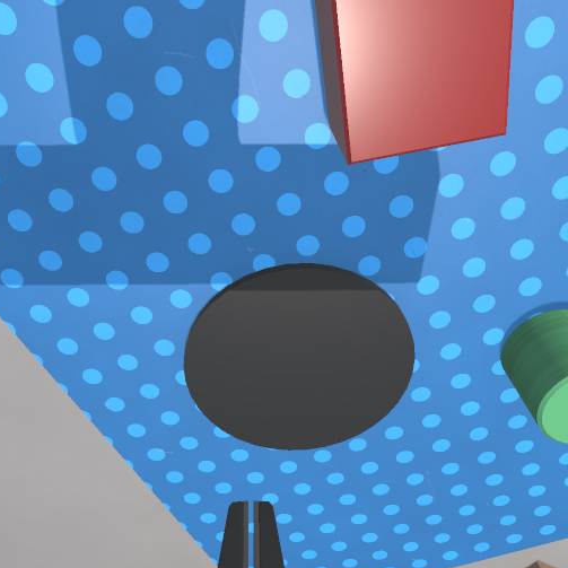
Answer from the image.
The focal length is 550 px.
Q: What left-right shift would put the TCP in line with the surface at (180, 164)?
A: 2.1 cm to the left
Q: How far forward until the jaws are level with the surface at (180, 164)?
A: 9.0 cm
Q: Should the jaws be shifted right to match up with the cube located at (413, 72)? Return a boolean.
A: true
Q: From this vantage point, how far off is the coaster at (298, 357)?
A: 20.4 cm
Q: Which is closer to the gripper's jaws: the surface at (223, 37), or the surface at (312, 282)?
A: the surface at (312, 282)
